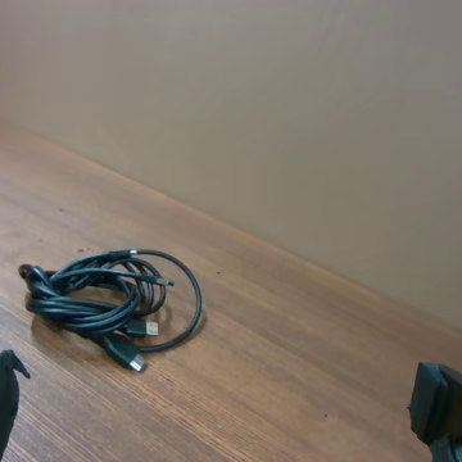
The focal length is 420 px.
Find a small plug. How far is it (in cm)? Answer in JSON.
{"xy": [121, 348], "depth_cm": 34.6}
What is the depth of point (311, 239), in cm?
63.6
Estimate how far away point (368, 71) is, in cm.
54.5
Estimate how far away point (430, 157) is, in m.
0.539
